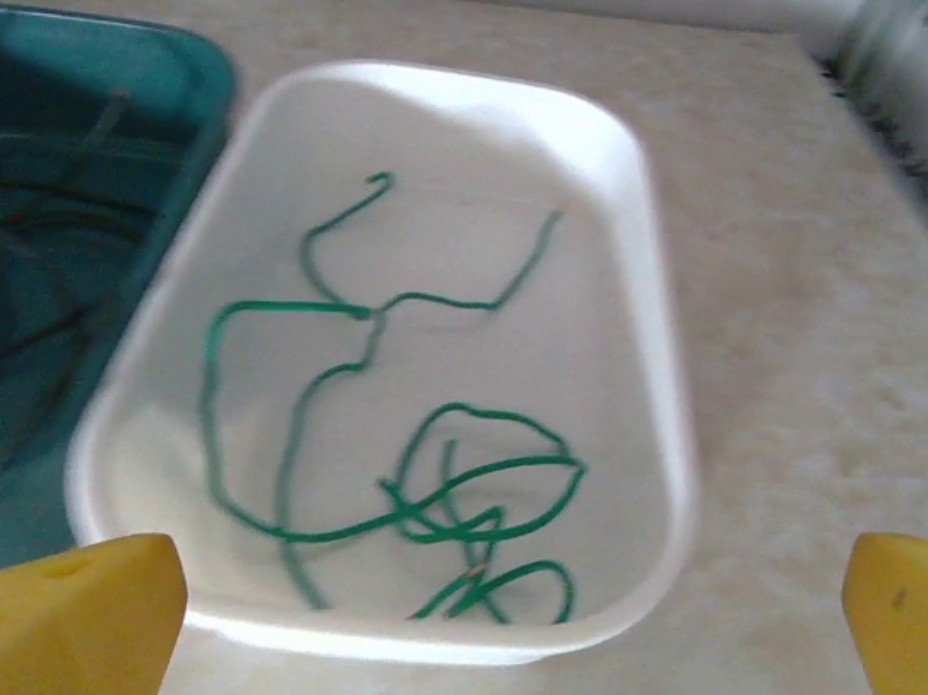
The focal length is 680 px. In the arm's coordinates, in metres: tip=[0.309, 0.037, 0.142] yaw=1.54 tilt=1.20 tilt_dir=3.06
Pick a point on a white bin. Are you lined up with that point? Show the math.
White bin: at (663, 326)
Spot straight below the gripper: below the picture
Offset right in the picture ≈ 0.060 m
Offset up in the picture ≈ 0.114 m
Picture right, in the arm's axes = (cos(yaw), sin(yaw)) = (cos(1.54), sin(1.54)) = (0.031, 1.000)
Picture up, in the arm's axes = (-sin(yaw), cos(yaw)) = (-1.000, 0.031)
Move = offset right × picture right + offset up × picture up = 0.060 × (0.031, 1.000) + 0.114 × (-1.000, 0.031) = (-0.112, 0.064) m
Target = tip + move = (0.309, 0.037) + (-0.112, 0.064) = (0.197, 0.101) m
Length of the move = √((-0.112)² + 0.064²) = 0.129 m
Lined up (within 0.02 m)? 0.129 ≥ 0.02, so no
